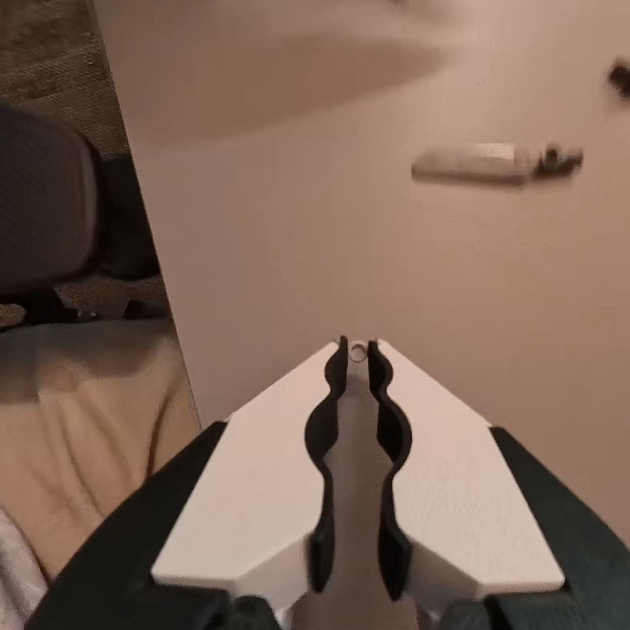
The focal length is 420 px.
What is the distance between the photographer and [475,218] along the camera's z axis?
170 millimetres

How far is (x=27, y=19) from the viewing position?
1037 millimetres

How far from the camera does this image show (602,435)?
0.151 meters

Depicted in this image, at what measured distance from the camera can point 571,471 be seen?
15.1 centimetres

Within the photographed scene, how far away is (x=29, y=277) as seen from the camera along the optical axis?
0.640 feet

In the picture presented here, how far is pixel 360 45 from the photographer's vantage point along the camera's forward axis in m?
0.185

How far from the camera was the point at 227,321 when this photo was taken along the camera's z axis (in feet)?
0.592

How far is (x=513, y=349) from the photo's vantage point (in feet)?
0.529
